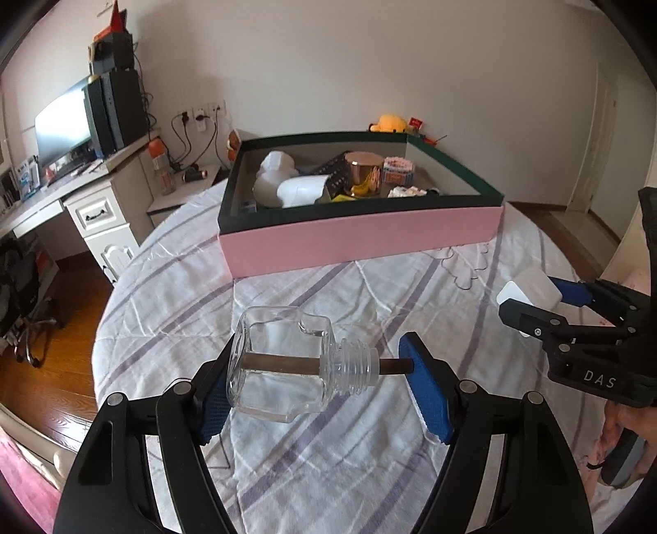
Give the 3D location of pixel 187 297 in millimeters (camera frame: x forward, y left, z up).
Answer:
(187, 111, -22)

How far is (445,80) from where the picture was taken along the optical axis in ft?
3.329

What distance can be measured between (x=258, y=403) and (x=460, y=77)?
1.714 m

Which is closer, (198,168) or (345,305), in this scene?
(345,305)

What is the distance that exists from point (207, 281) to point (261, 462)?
0.149 metres

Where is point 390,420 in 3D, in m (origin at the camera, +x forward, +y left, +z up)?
(0.122, -0.039, -0.085)

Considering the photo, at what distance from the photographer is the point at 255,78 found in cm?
91.5

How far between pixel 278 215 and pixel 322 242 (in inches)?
1.65

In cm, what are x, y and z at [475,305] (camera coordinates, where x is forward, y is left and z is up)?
(18.0, -12.6, -2.9)

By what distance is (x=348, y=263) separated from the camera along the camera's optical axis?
0.218m

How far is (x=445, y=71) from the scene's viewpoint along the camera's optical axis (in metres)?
0.978

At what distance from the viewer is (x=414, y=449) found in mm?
107

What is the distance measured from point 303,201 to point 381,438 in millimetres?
189

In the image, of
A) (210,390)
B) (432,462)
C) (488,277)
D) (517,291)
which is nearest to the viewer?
(210,390)

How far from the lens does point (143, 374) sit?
0.134m

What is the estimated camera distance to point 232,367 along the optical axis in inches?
3.49

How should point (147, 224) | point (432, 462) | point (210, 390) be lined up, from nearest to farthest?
point (210, 390) < point (432, 462) < point (147, 224)

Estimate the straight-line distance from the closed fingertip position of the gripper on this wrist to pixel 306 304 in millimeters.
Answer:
58

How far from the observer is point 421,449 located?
0.107 m

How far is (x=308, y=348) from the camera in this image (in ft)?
0.334

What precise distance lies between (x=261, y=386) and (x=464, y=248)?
0.234 meters

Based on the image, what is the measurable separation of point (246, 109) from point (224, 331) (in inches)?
47.92

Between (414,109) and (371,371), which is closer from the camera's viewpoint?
(371,371)

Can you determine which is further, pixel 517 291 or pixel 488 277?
pixel 488 277

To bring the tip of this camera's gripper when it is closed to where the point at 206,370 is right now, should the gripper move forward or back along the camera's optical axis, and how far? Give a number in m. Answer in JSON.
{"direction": "back", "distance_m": 0.049}

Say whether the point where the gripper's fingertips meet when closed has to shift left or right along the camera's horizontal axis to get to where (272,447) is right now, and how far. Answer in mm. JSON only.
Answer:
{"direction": "left", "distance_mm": 26}

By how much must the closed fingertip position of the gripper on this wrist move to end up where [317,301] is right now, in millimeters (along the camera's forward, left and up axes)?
(57, 3, 11)
